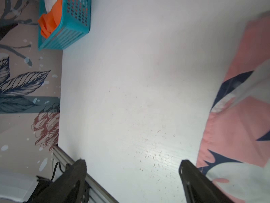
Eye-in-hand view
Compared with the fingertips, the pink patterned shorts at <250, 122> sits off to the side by 15.7 centimetres to the right.
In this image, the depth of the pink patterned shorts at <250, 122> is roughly 15.1 centimetres.
